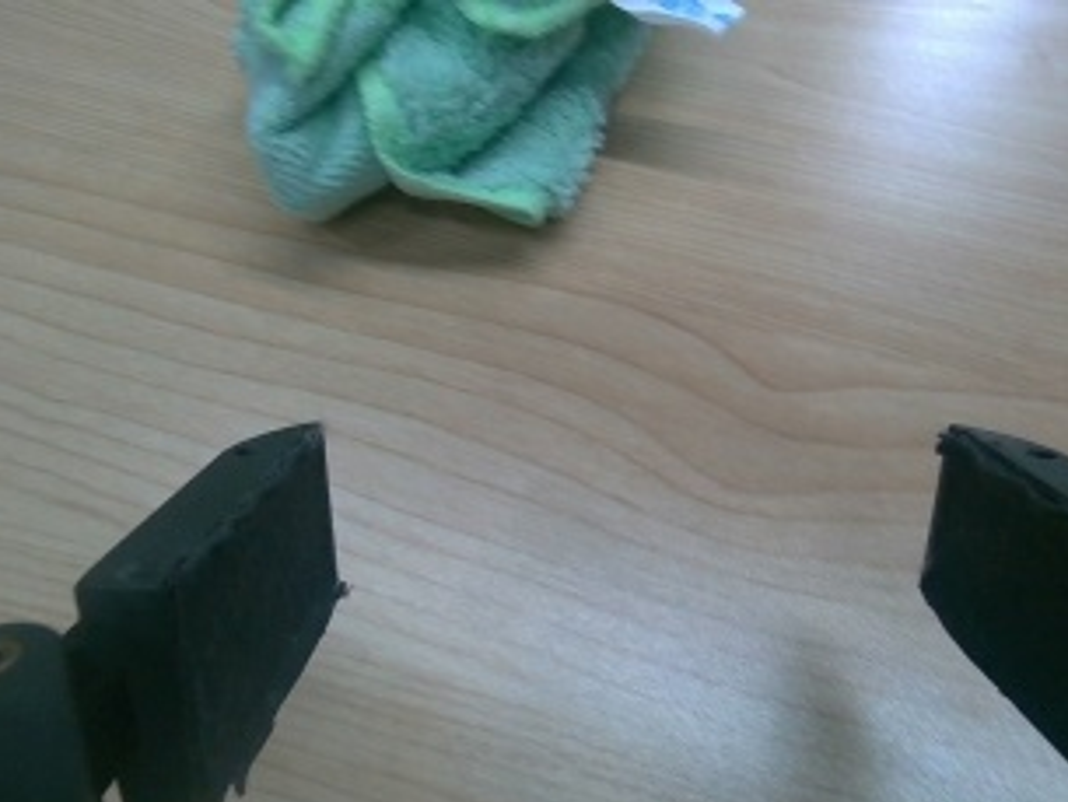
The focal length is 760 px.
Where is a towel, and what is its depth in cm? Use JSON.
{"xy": [435, 96], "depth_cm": 15.8}
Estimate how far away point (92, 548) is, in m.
0.138
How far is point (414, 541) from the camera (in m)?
0.136
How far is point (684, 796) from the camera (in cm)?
11.1
